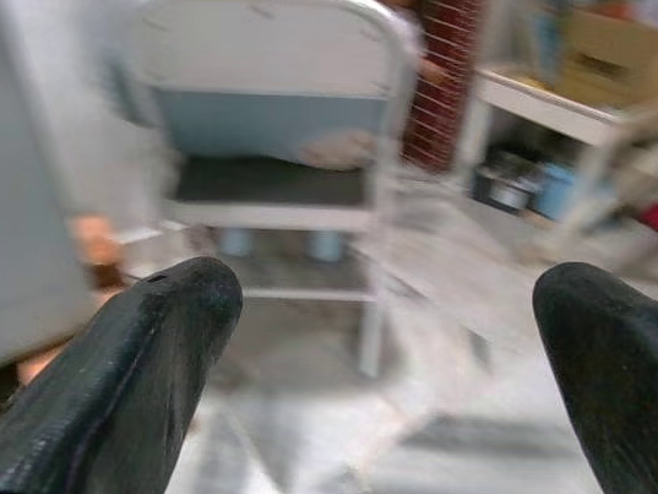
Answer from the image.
The spot at pixel x=172, y=200 sits 859 mm from the camera.
The estimated depth of the spot at pixel x=219, y=300 from the camera is 96 mm.
The spot at pixel x=656, y=449 appears at a camera distance of 64 mm.
The range from the camera to the spot at pixel x=338, y=450 is 908 mm.
When the spot at pixel x=196, y=310 and the spot at pixel x=72, y=289 are compared by distance to the camera, the closer is the spot at pixel x=196, y=310.
